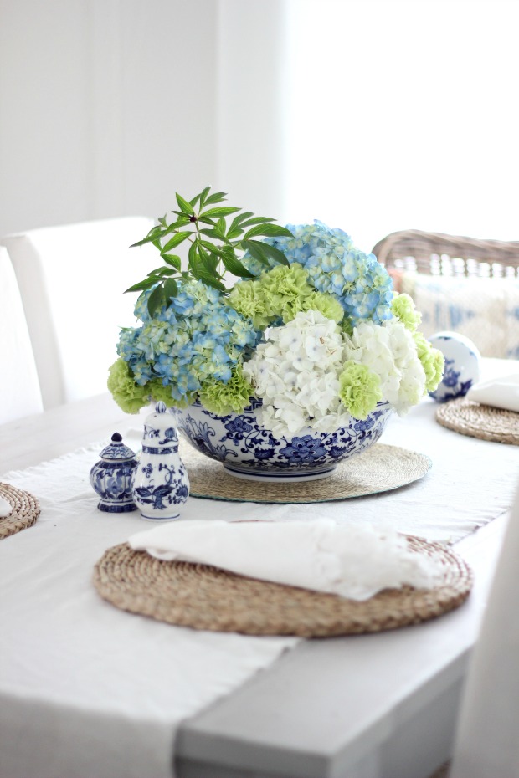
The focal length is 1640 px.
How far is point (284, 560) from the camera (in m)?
1.748
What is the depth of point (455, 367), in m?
2.615
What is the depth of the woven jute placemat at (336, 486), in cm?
215.0
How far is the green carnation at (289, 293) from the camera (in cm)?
206.1
